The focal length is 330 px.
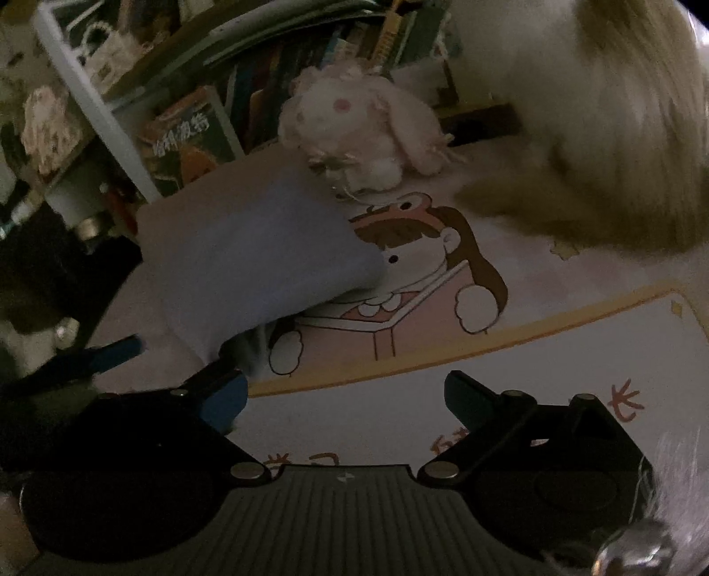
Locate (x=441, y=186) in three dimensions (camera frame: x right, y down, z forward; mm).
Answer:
(113, -124, 354)

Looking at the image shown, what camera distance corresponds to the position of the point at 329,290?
0.259 meters

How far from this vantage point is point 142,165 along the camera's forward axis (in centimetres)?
46.9

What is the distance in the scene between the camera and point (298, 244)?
0.309 metres

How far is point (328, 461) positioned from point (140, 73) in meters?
0.596

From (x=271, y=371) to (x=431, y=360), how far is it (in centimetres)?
13.2

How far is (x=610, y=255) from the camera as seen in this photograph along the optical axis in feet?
0.651

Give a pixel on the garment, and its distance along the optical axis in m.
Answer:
(262, 257), 0.294 m

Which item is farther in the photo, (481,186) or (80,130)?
(80,130)

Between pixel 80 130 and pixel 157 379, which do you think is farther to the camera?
pixel 80 130

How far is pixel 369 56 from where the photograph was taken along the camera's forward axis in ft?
1.335

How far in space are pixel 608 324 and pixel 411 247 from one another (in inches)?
7.40

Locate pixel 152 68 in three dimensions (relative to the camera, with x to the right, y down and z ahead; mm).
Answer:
(-318, -378, 386)

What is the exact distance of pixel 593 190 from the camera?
20.5 centimetres

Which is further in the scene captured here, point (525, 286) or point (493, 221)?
point (493, 221)

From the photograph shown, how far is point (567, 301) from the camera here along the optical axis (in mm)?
197

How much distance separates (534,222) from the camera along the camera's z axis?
251 millimetres

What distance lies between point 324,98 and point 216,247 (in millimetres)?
210
